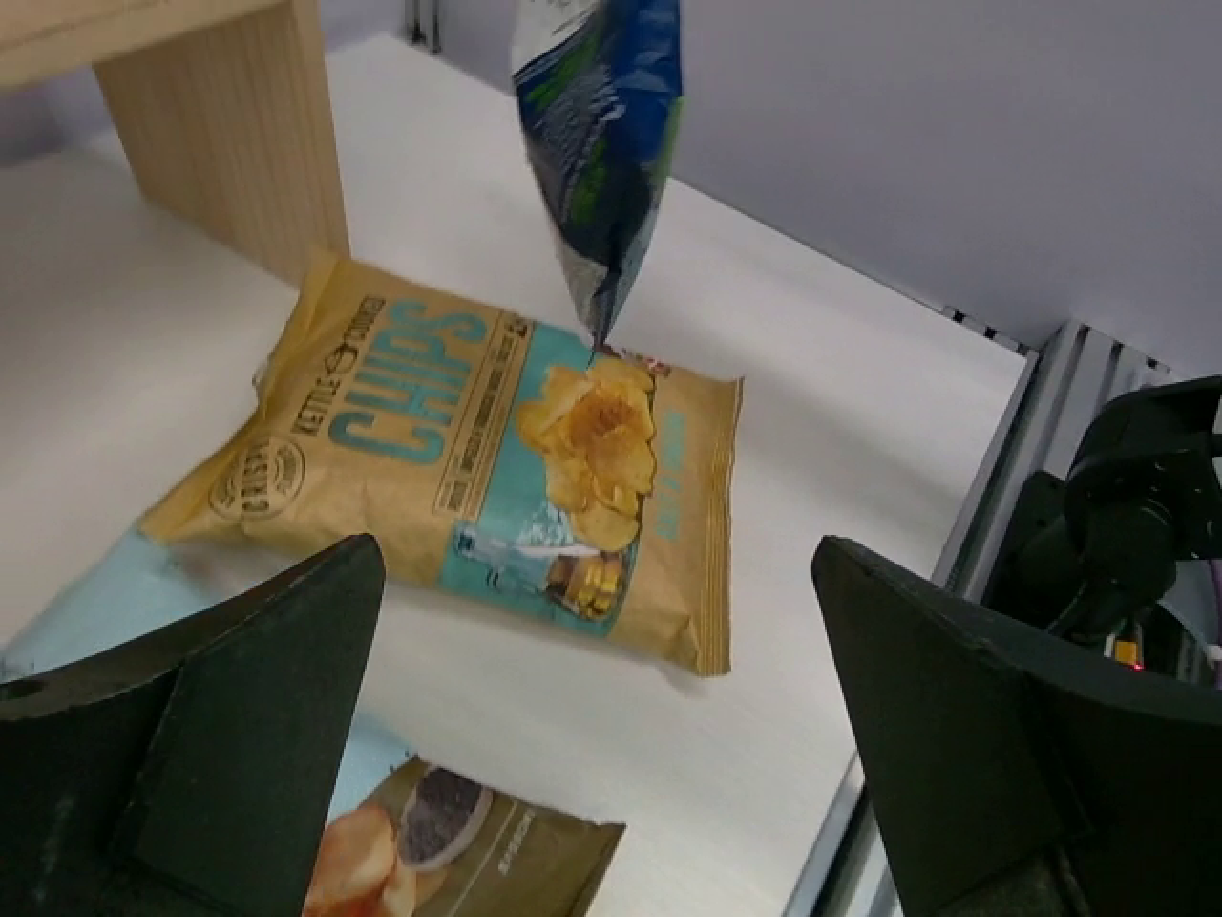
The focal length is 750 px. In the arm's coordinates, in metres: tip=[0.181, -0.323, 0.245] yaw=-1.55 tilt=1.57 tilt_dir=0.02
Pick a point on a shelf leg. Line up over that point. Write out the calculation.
Shelf leg: at (222, 106)
Where the gripper would land: (532, 816)
Gap right in the image ≈ -0.217 m
Gap up in the image ≈ 0.357 m
Image right, in the arm's axes = (cos(yaw), sin(yaw)) = (cos(-1.55), sin(-1.55)) = (0.021, -1.000)
Image up, in the arm's axes = (-sin(yaw), cos(yaw)) = (1.000, 0.021)
Move = gap right × image right + gap up × image up = -0.217 × (0.021, -1.000) + 0.357 × (1.000, 0.021) = (0.352, 0.224) m
New position = tip + move = (0.181, -0.323) + (0.352, 0.224) = (0.533, -0.099) m
Distance to move = √(0.352² + 0.224²) = 0.417 m
Lined up before moving (within 0.02 m)? 0.417 ≥ 0.02, so no
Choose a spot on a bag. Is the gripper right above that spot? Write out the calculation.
Bag: at (524, 476)
Where the gripper would land: (532, 816)
Gap right in the image ≈ -0.017 m
Gap up in the image ≈ 0.149 m
Image right, in the arm's axes = (cos(yaw), sin(yaw)) = (cos(-1.55), sin(-1.55)) = (0.021, -1.000)
Image up, in the arm's axes = (-sin(yaw), cos(yaw)) = (1.000, 0.021)
Move = gap right × image right + gap up × image up = -0.017 × (0.021, -1.000) + 0.149 × (1.000, 0.021) = (0.149, 0.020) m
New position = tip + move = (0.181, -0.323) + (0.149, 0.020) = (0.330, -0.303) m
Distance to move = √(0.149² + 0.020²) = 0.150 m
Lined up (within 0.02 m)? 0.150 ≥ 0.02, so no
